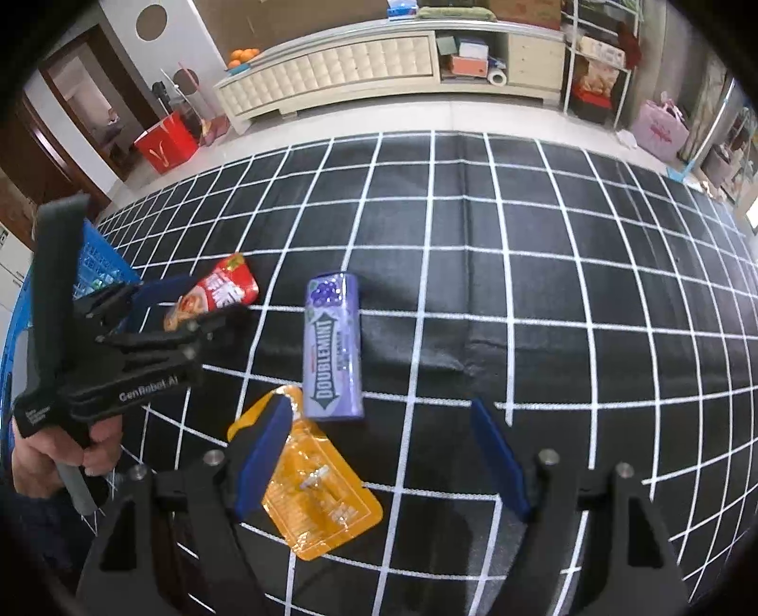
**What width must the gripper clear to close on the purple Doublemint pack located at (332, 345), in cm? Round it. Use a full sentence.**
The purple Doublemint pack located at (332, 345) is roughly 3 cm across.

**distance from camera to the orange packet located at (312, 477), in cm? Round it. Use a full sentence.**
The distance from the camera to the orange packet located at (312, 477) is 13 cm.

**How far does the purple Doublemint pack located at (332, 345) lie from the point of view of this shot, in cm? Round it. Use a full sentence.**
The estimated depth of the purple Doublemint pack located at (332, 345) from the camera is 14 cm.

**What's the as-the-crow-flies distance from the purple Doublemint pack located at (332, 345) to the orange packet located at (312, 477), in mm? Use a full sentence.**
The vector from the purple Doublemint pack located at (332, 345) to the orange packet located at (312, 477) has a length of 68 mm.

